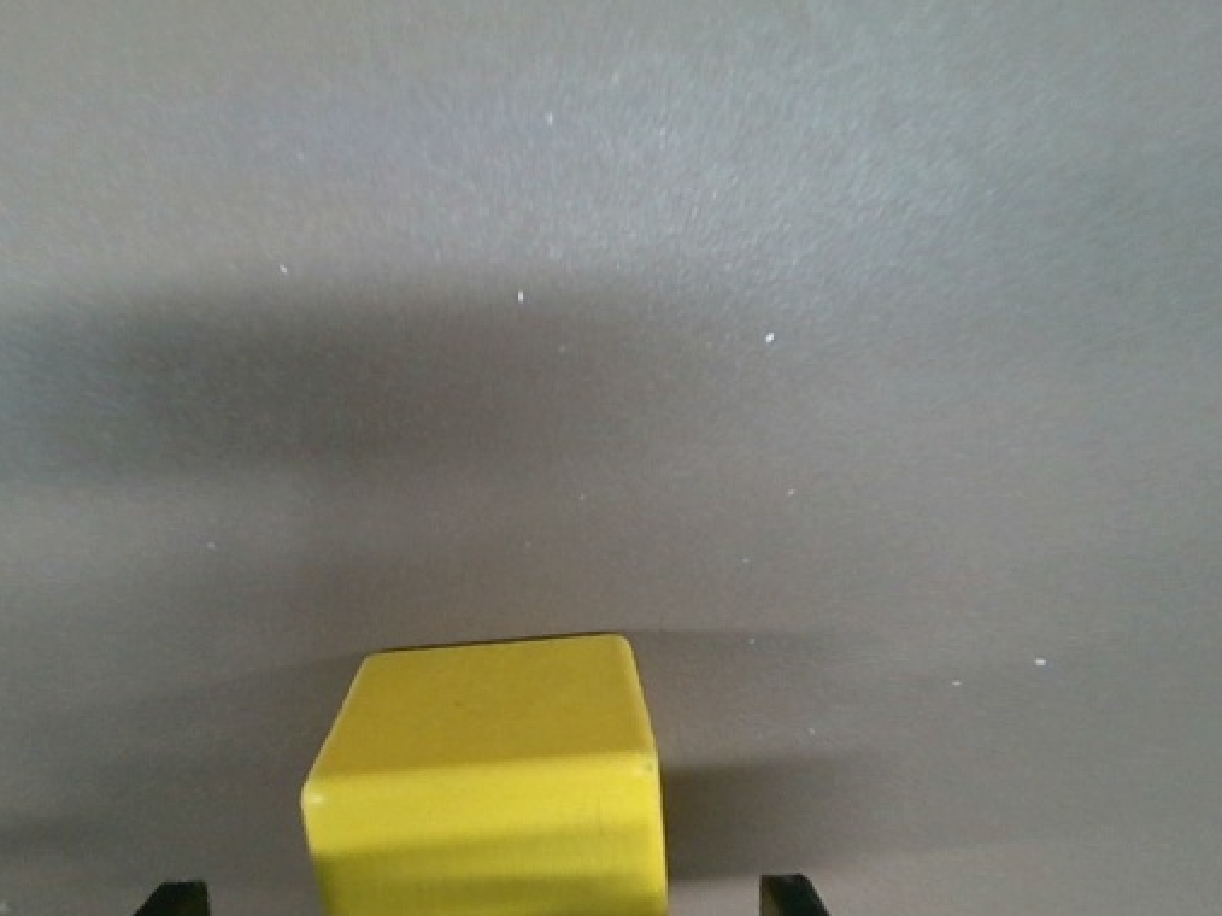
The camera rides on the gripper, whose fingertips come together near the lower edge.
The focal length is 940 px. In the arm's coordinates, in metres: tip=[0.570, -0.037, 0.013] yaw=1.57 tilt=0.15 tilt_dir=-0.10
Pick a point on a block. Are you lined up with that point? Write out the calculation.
Block: at (495, 866)
Spot straight below the gripper: (486, 897)
Offset right in the picture ≈ 0.003 m
Offset up in the picture ≈ 0.022 m
Picture right, in the arm's axes = (cos(yaw), sin(yaw)) = (cos(1.57), sin(1.57)) = (0.001, 1.000)
Picture up, in the arm's axes = (-sin(yaw), cos(yaw)) = (-1.000, 0.001)
Move = offset right × picture right + offset up × picture up = 0.003 × (0.001, 1.000) + 0.022 × (-1.000, 0.001) = (-0.022, 0.003) m
Target = tip + move = (0.570, -0.037) + (-0.022, 0.003) = (0.548, -0.034) m
Length of the move = √((-0.022)² + 0.003²) = 0.022 m
Lined up (within 0.02 m)? 0.022 ≥ 0.02, so no
